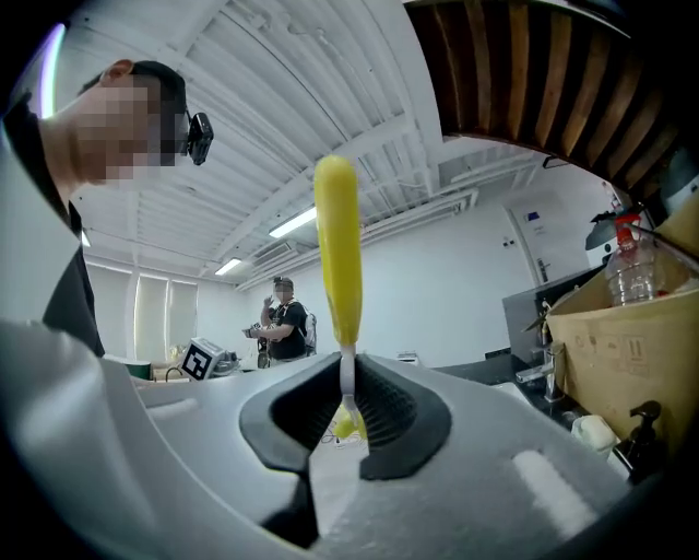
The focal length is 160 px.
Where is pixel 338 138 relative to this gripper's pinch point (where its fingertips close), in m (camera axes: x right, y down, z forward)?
(-0.112, -1.381, 1.248)

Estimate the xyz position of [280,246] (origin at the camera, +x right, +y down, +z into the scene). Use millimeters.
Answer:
(-1287, -491, 2876)

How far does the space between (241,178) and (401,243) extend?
2.422 metres

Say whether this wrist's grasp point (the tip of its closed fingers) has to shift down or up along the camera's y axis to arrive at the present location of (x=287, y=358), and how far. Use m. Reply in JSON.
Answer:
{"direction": "down", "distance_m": 0.600}

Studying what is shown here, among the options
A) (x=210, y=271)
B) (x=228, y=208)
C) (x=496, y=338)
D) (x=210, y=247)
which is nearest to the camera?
(x=496, y=338)

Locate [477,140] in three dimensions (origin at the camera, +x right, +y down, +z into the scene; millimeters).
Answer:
(1300, -1351, 1142)

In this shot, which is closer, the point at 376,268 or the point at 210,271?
the point at 376,268

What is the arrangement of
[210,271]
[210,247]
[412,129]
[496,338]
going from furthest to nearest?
[210,271] → [210,247] → [496,338] → [412,129]

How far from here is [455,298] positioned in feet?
6.768

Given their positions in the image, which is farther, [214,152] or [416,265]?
[416,265]

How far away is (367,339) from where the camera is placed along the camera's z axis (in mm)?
2580

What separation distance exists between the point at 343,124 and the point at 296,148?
496 mm

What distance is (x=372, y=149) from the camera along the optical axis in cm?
132.9

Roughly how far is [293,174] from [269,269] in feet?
8.248

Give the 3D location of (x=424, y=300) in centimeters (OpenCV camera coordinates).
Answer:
(108.6, 39.4, 227.4)

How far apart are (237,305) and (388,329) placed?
14.110ft

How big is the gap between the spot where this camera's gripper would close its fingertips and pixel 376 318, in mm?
2600

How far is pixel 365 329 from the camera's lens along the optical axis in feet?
8.636

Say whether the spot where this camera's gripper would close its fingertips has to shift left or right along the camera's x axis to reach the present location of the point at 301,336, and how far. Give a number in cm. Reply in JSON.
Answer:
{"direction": "left", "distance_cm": 35.5}

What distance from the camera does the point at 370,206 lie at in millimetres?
2442

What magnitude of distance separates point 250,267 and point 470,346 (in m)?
4.572

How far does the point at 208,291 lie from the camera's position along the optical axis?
3677 millimetres

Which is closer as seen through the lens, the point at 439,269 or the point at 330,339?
the point at 439,269

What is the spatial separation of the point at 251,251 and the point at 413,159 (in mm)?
3318

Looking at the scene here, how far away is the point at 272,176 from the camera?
1653 millimetres

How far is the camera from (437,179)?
1.731m

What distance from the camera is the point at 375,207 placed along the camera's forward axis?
8.166 feet
